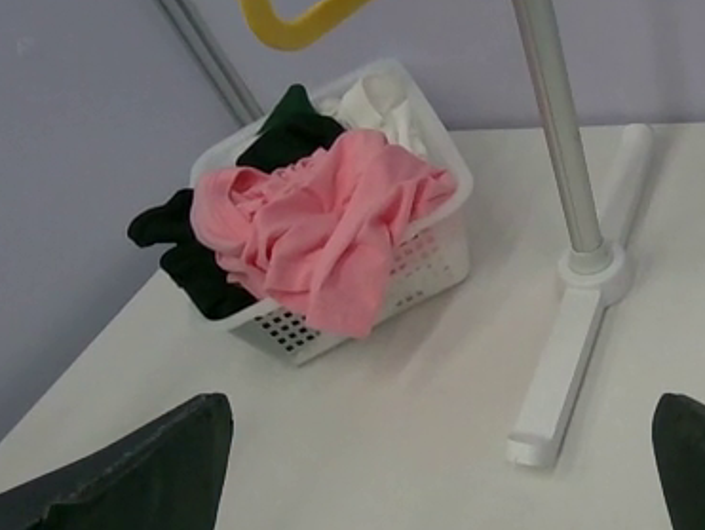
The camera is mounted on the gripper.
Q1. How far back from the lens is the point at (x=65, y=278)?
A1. About 93.2 centimetres

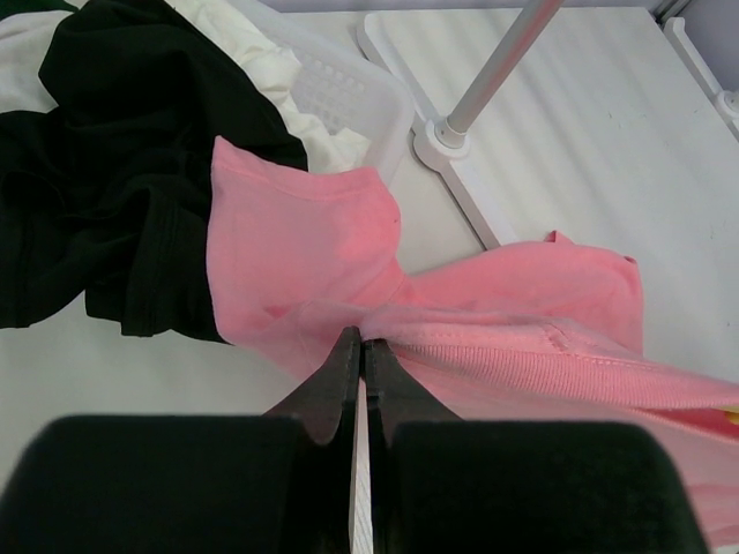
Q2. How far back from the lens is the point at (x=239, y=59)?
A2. About 33.2 centimetres

